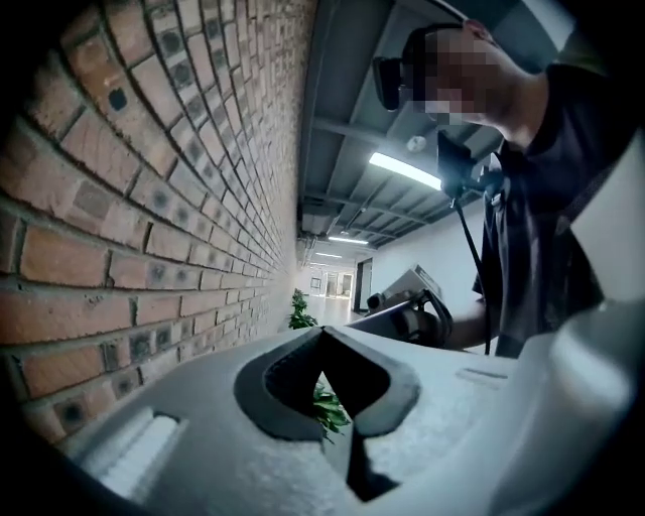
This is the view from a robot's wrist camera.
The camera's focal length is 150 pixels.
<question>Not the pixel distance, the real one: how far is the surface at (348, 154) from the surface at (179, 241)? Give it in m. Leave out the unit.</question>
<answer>2.24</answer>
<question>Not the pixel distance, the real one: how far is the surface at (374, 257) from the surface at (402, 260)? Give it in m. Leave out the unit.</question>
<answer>1.48</answer>
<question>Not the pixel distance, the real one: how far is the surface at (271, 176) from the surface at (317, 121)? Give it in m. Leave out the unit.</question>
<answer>1.17</answer>
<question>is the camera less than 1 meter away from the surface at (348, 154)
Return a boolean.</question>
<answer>False</answer>
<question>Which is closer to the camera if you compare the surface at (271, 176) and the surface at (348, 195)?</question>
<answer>surface at (271, 176)</answer>
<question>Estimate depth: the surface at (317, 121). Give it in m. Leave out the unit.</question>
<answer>1.37</answer>
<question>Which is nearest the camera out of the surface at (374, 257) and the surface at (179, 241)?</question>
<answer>surface at (179, 241)</answer>
